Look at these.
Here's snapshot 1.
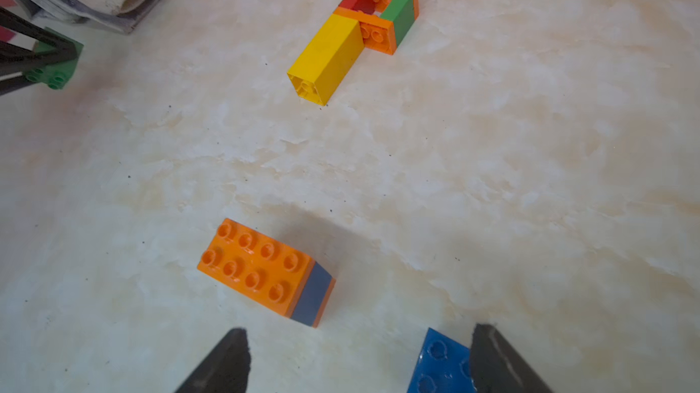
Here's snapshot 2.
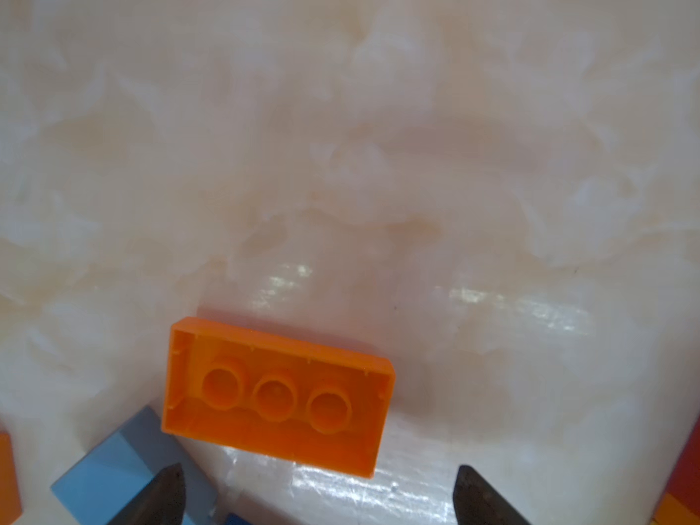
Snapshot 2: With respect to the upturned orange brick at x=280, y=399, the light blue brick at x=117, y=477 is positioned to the left in the frame.
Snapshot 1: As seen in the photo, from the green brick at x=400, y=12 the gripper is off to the left.
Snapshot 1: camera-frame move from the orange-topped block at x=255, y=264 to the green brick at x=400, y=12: 10cm right, 18cm up and 12cm forward
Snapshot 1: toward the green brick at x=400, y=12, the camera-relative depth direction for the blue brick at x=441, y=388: farther
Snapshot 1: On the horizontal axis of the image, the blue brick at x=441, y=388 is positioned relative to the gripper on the right.
